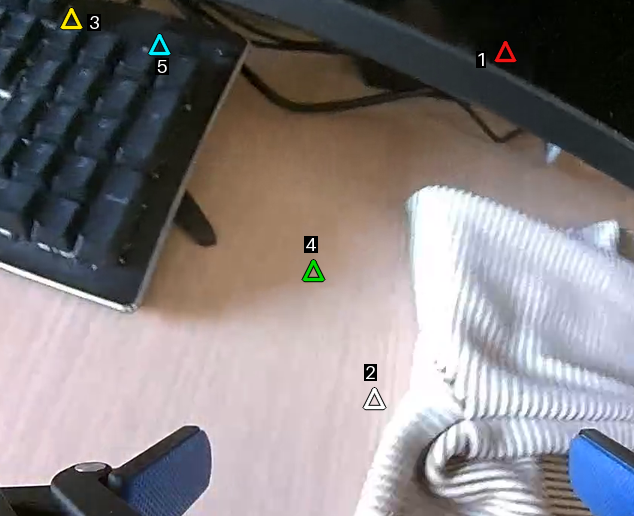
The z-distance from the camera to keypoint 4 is 24.2 centimeters.
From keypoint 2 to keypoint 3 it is 20.8 centimeters.
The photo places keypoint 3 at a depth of 21.5 centimeters.
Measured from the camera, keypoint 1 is 18.3 centimeters away.
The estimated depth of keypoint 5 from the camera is 22.0 centimeters.
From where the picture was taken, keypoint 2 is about 21.1 centimeters away.
